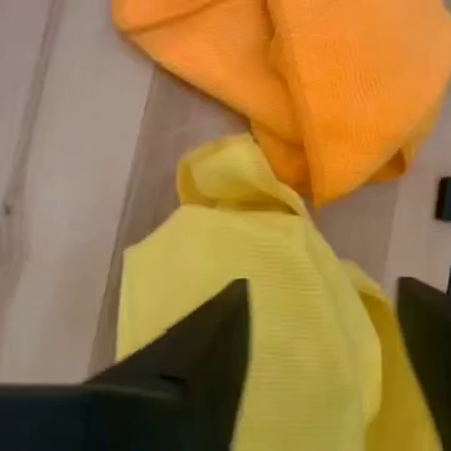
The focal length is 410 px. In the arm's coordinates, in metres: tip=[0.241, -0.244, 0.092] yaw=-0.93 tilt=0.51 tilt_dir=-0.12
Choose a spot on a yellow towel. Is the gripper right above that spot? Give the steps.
Yellow towel: pixel (332, 396)
Going straight down, the gripper lands at: (285, 288)
Error right in the picture ≈ 0.012 m
Error up in the picture ≈ -0.033 m
Picture right, in the arm's axes = (cos(yaw), sin(yaw)) = (cos(-0.93), sin(-0.93)) = (0.598, -0.802)
Picture up, in the arm's axes = (-sin(yaw), cos(yaw)) = (0.802, 0.598)
Move = error right * picture right + error up * picture up = 0.012 * (0.598, -0.802) + (-0.033) * (0.802, 0.598) = (-0.019, -0.029) m
New position = tip + move = (0.241, -0.244) + (-0.019, -0.029) = (0.222, -0.273) m
Distance to move = sqrt((-0.019)^2 + (-0.029)^2) = 0.035 m
Lined up (within 0.02 m)? 0.035 >= 0.02, so no
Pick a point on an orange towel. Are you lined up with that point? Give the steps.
Orange towel: pixel (328, 68)
Going straight down, the gripper lands at: (285, 288)
Error right in the picture ≈ 0.034 m
Error up in the picture ≈ 0.092 m
Picture right, in the arm's axes = (cos(yaw), sin(yaw)) = (cos(-0.93), sin(-0.93)) = (0.598, -0.802)
Picture up, in the arm's axes = (-sin(yaw), cos(yaw)) = (0.802, 0.598)
Move = error right * picture right + error up * picture up = 0.034 * (0.598, -0.802) + 0.092 * (0.802, 0.598) = (0.094, 0.028) m
New position = tip + move = (0.241, -0.244) + (0.094, 0.028) = (0.335, -0.216) m
Distance to move = sqrt(0.094^2 + 0.028^2) = 0.098 m
Lined up (within 0.02 m)? 0.098 >= 0.02, so no
